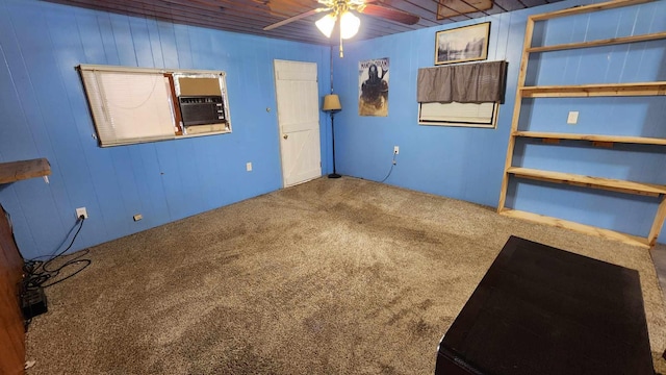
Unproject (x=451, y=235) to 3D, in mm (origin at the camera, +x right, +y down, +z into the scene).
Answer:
(1236, 507, 2934)

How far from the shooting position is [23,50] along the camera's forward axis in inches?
91.2

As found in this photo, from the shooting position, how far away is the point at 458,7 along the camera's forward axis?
113 inches

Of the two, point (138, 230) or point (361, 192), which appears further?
point (361, 192)

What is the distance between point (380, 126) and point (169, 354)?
12.8ft

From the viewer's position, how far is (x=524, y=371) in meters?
0.79

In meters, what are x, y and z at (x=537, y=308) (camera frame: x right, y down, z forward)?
(0.75, 0.45, 1.03)

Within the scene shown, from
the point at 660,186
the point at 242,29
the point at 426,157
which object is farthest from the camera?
the point at 426,157

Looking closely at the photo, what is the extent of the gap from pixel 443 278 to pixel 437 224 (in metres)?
1.05

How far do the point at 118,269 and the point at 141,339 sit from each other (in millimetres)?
1062

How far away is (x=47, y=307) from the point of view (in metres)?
2.02

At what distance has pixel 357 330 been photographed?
5.80 ft

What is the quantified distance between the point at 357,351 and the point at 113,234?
291 centimetres

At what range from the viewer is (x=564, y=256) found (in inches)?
53.8

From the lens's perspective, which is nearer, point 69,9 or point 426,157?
point 69,9

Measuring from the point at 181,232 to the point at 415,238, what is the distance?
258 centimetres

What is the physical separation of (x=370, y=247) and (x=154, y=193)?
254 centimetres

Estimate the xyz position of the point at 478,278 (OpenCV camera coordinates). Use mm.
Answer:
(1154, 724, 2229)

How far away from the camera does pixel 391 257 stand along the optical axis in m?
2.56

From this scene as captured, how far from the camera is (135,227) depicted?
3.17 meters

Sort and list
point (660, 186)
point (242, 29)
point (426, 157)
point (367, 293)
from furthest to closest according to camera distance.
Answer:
point (426, 157) → point (242, 29) → point (660, 186) → point (367, 293)

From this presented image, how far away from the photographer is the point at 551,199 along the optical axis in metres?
3.20

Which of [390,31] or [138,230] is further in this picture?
[390,31]
